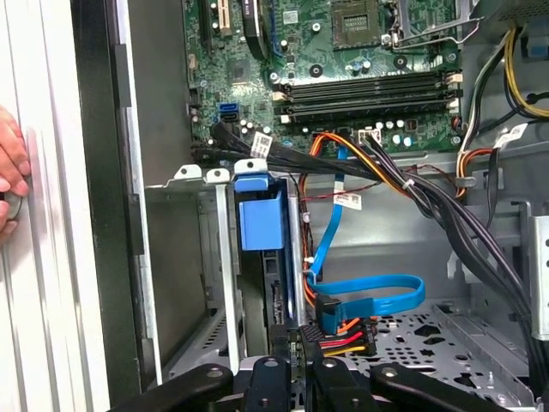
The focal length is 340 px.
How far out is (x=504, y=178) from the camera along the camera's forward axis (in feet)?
0.79

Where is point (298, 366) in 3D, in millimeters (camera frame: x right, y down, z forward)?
(11, 64, 138)

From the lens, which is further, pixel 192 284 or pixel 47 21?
pixel 47 21

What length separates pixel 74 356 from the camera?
1.218ft

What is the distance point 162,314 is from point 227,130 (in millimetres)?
141

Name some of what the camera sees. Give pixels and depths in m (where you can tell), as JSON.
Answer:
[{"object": "disk", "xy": [259, 221], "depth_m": 0.181}, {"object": "drive cage", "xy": [192, 173], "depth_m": 0.182}, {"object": "cables", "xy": [388, 305]}]

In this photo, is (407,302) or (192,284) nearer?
(407,302)

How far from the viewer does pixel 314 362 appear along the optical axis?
117mm

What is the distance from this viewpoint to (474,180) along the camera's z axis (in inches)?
10.60

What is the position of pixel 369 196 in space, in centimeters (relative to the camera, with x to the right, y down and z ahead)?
(9.4, -1.3, 32.9)

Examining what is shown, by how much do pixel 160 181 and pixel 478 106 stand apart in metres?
0.28

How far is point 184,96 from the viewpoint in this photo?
309 millimetres

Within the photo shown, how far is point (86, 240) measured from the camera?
1.195ft

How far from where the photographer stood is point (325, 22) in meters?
0.31

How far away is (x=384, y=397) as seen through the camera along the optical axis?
0.349 ft

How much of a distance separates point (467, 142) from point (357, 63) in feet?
0.39

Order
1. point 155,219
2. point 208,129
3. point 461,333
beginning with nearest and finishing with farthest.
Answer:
1. point 155,219
2. point 461,333
3. point 208,129

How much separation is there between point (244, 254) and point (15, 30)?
37.9 cm
